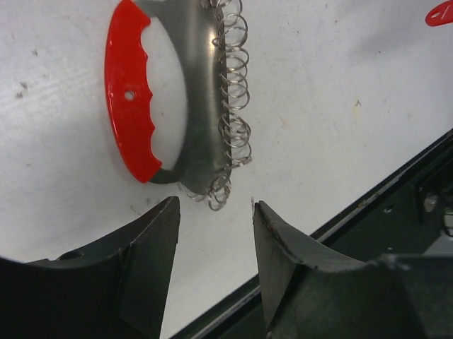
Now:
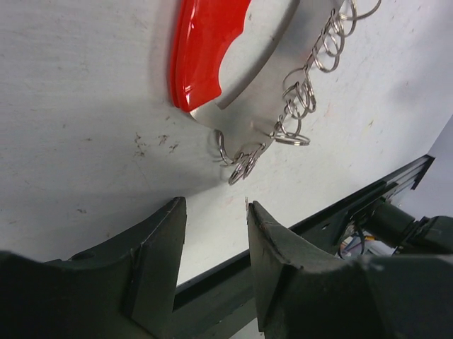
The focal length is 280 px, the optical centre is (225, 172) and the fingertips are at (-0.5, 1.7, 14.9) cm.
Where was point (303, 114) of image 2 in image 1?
[244, 142]
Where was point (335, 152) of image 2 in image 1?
[329, 145]
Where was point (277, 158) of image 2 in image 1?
[256, 176]
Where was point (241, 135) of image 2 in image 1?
[202, 176]
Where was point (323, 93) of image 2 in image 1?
[266, 115]
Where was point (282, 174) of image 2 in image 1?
[272, 184]
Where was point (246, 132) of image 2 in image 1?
[205, 173]
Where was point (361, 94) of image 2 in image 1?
[316, 93]
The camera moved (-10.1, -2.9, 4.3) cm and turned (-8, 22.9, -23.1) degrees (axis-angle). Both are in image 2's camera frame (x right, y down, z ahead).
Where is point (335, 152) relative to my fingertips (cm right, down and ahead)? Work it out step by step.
In image 1: (329, 145)
Lens distortion: small
Corrected for the turn = (329, 145) rotated by (8, -22.9, 23.1) degrees = (226, 128)
Disparity in x = 226 - 335 = -109 px
Pixels from centre = 226 - 225 = 1 px
Depth = (focal length * move right - pixels from centre * move ahead) / disparity = (280 * (-10.1) - 1 * 4.3) / (-109) = (-2828 - 4.3) / (-109) = -2832.3 / (-109) = 26.0 cm
Right of the camera ≈ 10.4 cm
Down from the camera ≈ -1.9 cm
Offset = (right, down, depth) - fingertips = (10.4, -1.9, 26.0) - (-0.5, 1.7, 14.9) = (10.9, -3.6, 11.1) cm
If I closed now, would that point be between the fingertips? no
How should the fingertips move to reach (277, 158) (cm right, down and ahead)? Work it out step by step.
In image 1: (256, 176)
Lens distortion: small
Corrected for the turn = (256, 176) rotated by (8, -22.9, 23.1) degrees = (148, 126)
Disparity in x = 148 - 277 = -129 px
Pixels from centre = 148 - 225 = -77 px
Depth = (focal length * move right - pixels from centre * move ahead) / disparity = (280 * (-10.1) - (-77) * 4.3) / (-129) = (-2828 - (-331.1)) / (-129) = -2496.9 / (-129) = 19.4 cm
Right of the camera = (x - centre x) * depth / focal length = (277 - 225) * 19.4 / 280 = 3.6 cm
Down from the camera = (y - centre y) * depth / focal length = (158 - 172) * 19.4 / 280 = -1.0 cm
Offset = (right, down, depth) - fingertips = (3.6, -1.0, 19.4) - (-0.5, 1.7, 14.9) = (4.1, -2.7, 4.5) cm
If I closed now, would that point be between the fingertips? no
